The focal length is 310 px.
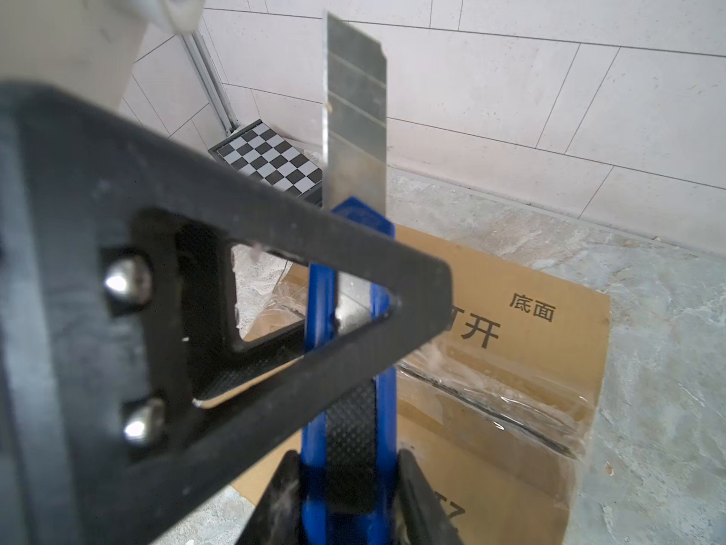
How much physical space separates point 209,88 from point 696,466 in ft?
3.051

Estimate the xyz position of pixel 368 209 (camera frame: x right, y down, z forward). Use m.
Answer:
(0.001, -0.016, 0.086)

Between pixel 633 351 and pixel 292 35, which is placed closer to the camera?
pixel 633 351

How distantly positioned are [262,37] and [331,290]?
2.067 feet

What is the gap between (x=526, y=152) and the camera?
486 mm

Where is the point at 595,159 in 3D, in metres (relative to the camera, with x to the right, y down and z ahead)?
(0.311, -0.141, 0.450)

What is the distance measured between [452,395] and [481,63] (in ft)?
1.375

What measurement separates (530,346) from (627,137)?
1.218 feet

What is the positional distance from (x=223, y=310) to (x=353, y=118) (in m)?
0.070

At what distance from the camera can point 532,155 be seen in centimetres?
48.5

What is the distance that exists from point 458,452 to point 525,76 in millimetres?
435

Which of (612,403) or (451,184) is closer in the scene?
(612,403)

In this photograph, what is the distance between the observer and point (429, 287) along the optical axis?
72 mm

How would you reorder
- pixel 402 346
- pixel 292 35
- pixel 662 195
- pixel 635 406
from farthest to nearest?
pixel 292 35 → pixel 662 195 → pixel 635 406 → pixel 402 346

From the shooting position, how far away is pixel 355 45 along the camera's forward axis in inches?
3.75

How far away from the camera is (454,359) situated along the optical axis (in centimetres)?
19.2

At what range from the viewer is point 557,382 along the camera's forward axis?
183 mm

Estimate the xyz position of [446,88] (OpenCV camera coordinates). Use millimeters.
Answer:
(118, -247, 474)

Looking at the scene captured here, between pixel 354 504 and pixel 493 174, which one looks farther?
pixel 493 174

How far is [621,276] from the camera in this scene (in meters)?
0.434

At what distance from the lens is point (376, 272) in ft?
0.212

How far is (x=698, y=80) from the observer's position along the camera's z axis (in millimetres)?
356

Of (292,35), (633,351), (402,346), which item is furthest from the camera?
(292,35)
